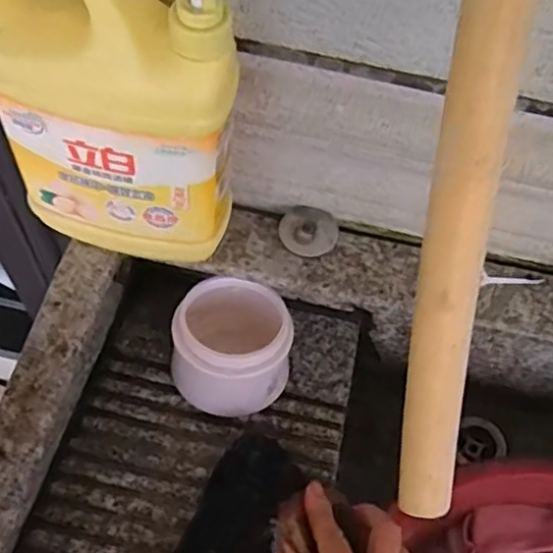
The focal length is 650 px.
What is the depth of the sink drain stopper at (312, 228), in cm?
52.0
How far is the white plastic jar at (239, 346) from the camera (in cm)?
52.4
